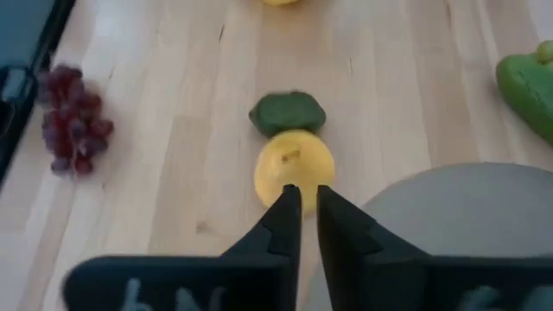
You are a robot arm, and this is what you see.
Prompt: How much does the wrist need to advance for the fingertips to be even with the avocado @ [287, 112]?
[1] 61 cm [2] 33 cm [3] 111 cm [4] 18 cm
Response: 4

